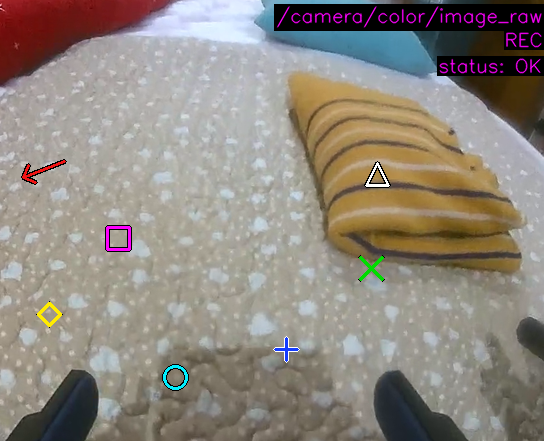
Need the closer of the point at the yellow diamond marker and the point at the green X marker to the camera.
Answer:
point at the yellow diamond marker
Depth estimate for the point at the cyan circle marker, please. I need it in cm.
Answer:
18.4
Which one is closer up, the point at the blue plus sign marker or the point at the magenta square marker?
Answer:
point at the blue plus sign marker
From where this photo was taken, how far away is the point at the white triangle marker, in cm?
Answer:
28.7
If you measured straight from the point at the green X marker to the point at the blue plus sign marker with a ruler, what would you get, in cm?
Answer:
10.4
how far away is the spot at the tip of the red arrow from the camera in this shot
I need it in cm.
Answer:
29.2
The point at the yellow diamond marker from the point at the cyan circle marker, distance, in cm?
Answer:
8.7
